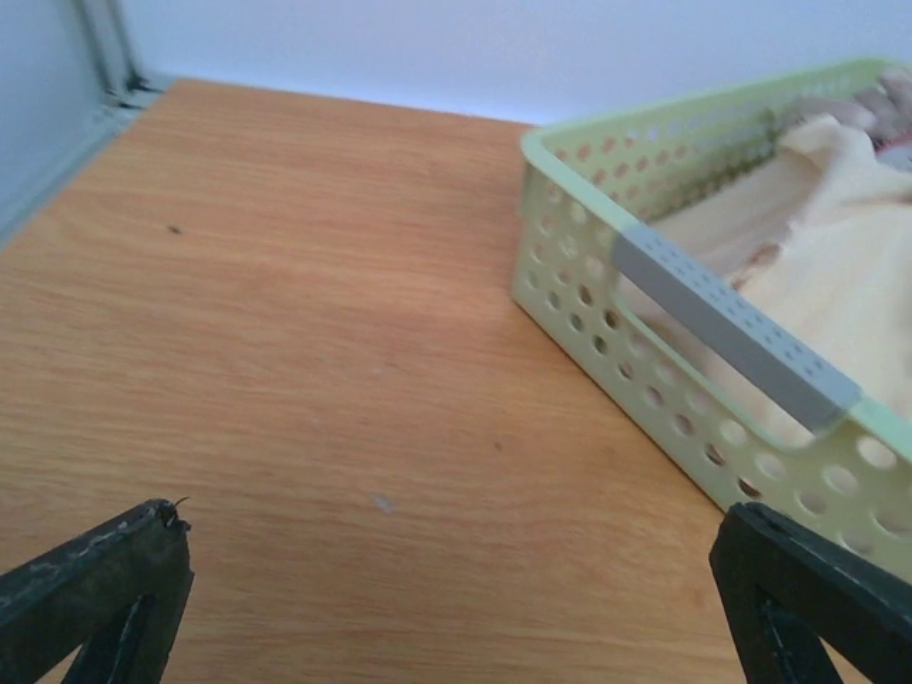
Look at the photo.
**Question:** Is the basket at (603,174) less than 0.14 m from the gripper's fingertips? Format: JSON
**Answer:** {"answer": false}

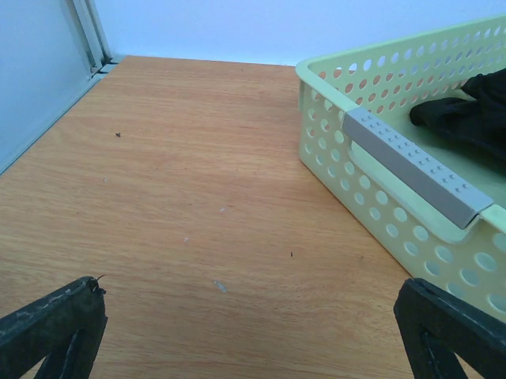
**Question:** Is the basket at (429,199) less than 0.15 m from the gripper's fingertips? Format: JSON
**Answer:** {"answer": true}

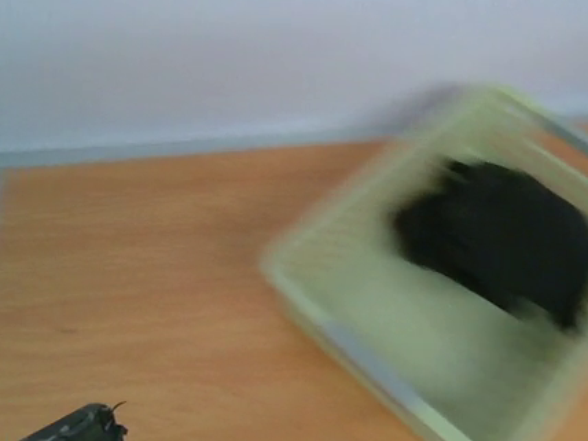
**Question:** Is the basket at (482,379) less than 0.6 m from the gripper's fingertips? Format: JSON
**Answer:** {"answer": true}

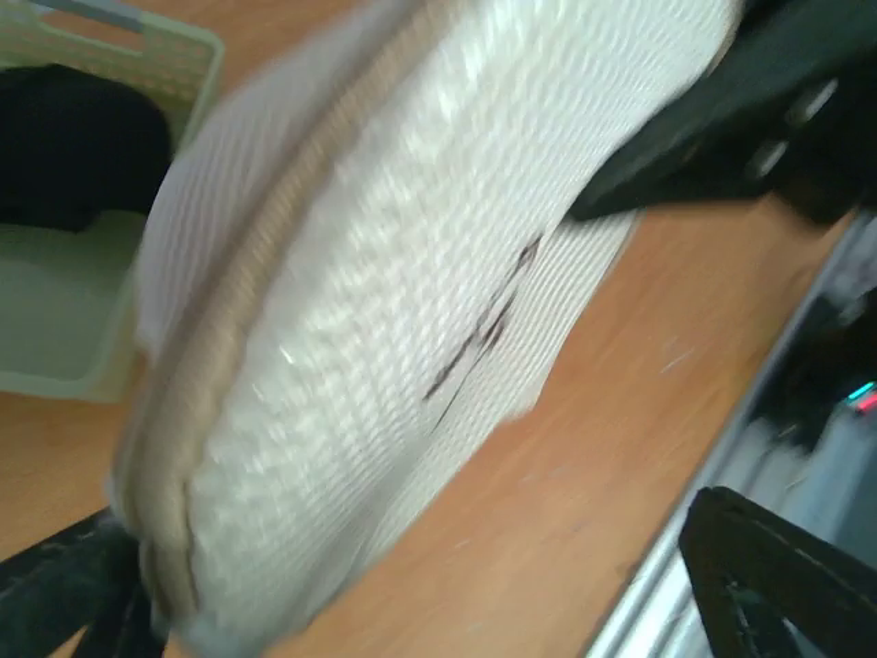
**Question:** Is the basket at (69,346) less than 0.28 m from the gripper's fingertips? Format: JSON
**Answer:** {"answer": false}

